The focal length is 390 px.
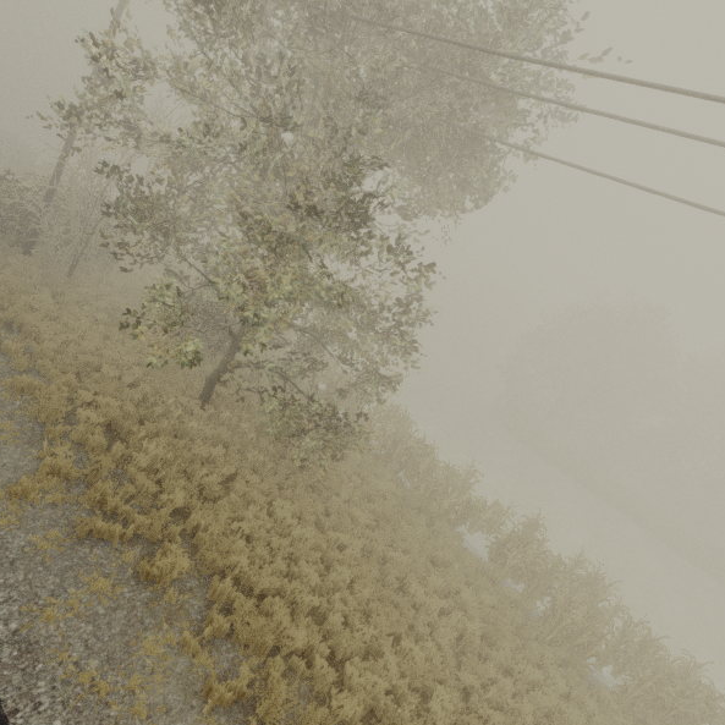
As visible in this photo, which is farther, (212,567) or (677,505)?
(677,505)

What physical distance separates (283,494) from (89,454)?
16.4ft

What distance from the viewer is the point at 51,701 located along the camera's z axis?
482 centimetres

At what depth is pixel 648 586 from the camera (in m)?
21.2

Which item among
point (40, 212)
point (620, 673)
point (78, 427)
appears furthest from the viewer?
point (40, 212)

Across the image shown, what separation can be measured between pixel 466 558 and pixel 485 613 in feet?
5.75

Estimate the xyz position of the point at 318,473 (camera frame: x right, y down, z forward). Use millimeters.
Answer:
(-1415, 3582, 12369)

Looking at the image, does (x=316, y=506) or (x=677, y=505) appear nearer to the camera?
(x=316, y=506)

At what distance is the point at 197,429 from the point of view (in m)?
11.4

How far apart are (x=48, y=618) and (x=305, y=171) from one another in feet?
27.9

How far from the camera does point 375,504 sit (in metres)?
13.0

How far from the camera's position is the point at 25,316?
11982mm

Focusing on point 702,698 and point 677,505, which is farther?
point 677,505

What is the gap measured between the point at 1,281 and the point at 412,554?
662 inches

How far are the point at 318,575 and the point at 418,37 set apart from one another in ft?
40.7

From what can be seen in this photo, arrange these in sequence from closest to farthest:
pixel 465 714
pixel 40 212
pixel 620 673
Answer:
pixel 465 714, pixel 620 673, pixel 40 212

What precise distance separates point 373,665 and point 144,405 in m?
8.93

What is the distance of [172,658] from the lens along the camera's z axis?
5.91 m

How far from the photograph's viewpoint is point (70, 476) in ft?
25.9

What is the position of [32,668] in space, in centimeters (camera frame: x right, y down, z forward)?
(-441, 409, 500)

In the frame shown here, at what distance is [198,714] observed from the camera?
550 centimetres
